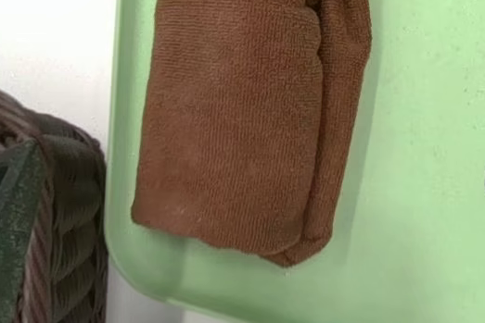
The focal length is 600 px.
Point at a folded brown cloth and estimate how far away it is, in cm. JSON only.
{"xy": [247, 80], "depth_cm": 21.4}
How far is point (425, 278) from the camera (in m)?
0.250
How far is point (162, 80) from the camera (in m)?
0.224
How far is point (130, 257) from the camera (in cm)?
30.3
